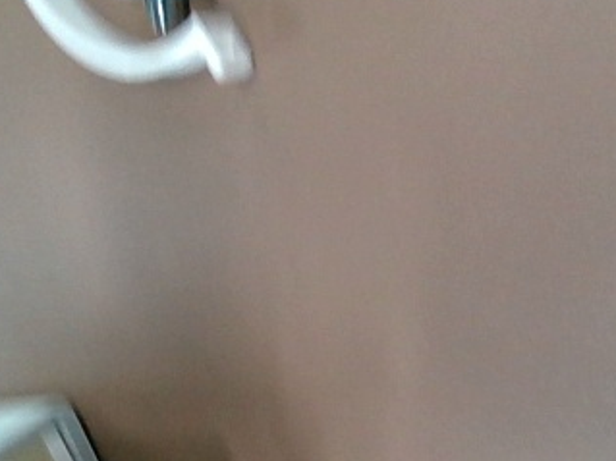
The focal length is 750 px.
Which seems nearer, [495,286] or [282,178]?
[495,286]

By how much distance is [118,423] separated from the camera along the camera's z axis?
0.57m

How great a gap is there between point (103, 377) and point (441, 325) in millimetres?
280

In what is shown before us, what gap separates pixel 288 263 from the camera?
429mm

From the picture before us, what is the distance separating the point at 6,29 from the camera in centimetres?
48.9

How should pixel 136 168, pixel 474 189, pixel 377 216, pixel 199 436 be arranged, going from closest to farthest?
pixel 474 189, pixel 377 216, pixel 136 168, pixel 199 436

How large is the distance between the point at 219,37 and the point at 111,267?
0.19 meters

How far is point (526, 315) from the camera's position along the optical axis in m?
0.36

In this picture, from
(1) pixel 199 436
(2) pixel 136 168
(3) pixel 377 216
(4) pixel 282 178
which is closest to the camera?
(3) pixel 377 216

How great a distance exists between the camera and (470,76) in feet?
1.10

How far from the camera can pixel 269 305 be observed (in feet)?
1.47

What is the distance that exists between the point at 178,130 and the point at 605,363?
0.27 m

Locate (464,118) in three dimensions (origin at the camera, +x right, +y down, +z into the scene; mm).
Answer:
(73, -52, 344)

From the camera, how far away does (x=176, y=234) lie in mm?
469

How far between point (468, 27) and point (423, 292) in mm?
134

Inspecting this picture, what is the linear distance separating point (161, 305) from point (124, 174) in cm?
8.6

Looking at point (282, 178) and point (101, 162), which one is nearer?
point (282, 178)

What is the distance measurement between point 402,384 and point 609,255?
14.3 centimetres

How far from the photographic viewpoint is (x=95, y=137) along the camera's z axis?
0.48 m

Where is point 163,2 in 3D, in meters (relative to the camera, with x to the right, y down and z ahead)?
(-0.071, -0.114, 0.400)

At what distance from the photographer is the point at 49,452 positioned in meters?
0.57

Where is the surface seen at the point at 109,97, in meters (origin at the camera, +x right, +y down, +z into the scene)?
(-0.114, -0.076, 0.462)
